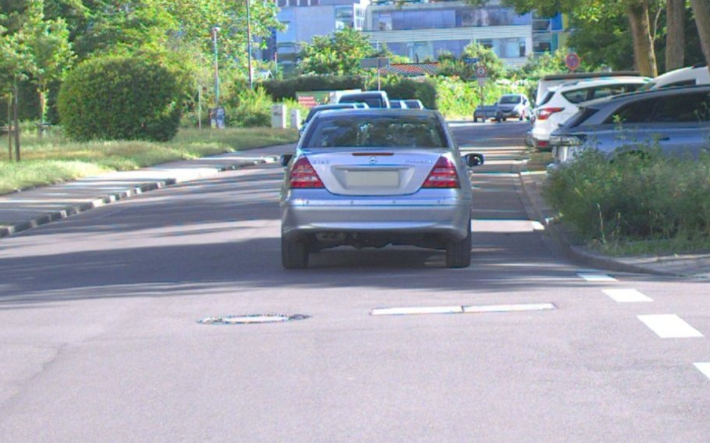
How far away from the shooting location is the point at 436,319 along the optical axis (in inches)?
712

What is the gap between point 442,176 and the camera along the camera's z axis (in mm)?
22570

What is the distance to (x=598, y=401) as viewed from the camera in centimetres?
1314

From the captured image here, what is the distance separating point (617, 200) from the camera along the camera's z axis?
27.1 metres

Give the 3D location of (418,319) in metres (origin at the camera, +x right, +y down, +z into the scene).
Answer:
(0.43, 0.66, 18.12)

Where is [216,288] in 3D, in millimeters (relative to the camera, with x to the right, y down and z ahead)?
(-1127, 543, 22023)

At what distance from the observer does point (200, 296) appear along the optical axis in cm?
2113

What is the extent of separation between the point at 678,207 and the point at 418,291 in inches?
217

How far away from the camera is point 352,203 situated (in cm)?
2254

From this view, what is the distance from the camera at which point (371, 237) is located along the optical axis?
22.7 meters

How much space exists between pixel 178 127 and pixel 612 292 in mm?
60019

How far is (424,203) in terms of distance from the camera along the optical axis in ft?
73.9

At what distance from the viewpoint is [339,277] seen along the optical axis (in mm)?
22988

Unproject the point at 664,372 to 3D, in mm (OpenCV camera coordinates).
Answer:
(1666, 806, 14440)
